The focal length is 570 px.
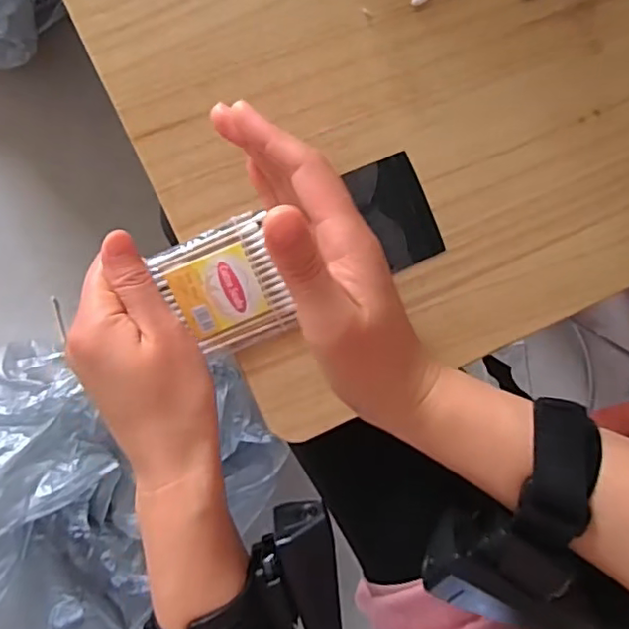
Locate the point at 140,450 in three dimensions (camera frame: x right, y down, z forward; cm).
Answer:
(-8.2, 6.0, 29.3)

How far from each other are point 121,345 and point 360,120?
0.541 ft

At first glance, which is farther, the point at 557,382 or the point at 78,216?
the point at 557,382

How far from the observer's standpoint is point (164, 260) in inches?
12.01

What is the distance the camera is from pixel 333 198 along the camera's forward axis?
0.794ft

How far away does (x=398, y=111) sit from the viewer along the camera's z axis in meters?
0.293

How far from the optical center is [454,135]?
29.7 cm

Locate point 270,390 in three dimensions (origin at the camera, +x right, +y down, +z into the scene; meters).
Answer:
(-0.023, 0.038, 0.332)

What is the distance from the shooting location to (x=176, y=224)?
0.303m

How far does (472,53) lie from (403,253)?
0.114 meters

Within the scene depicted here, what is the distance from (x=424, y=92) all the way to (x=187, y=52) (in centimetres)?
12.7

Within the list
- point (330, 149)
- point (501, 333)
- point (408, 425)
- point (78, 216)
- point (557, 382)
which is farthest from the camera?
point (557, 382)

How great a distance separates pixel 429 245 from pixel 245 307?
0.346ft

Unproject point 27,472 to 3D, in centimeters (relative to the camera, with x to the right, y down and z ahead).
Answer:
(-30.2, 15.7, 66.0)

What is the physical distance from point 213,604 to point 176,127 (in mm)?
231

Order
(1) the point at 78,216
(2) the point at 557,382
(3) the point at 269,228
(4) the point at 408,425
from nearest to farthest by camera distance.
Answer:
(3) the point at 269,228
(4) the point at 408,425
(1) the point at 78,216
(2) the point at 557,382

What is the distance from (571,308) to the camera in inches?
12.70

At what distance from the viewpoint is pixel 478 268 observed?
31.7 centimetres

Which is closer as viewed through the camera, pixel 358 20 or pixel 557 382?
pixel 358 20

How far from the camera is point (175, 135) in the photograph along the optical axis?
0.955 ft

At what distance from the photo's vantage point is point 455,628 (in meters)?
0.366

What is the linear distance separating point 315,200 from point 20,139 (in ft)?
2.212

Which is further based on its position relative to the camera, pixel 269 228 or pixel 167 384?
pixel 167 384
